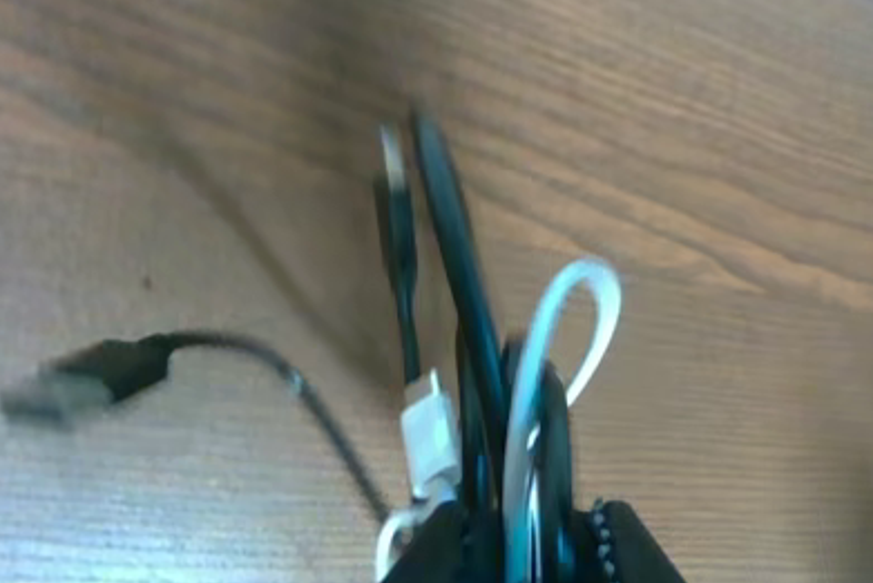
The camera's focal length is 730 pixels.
Along the camera's viewing axis, the small plug @ [97, 376] is 23.0 centimeters out.
To fit around the small plug @ [97, 376], the fingers should spread 1.9 centimeters.
The black plug @ [389, 188] has a depth from the camera of 28.1 centimeters.
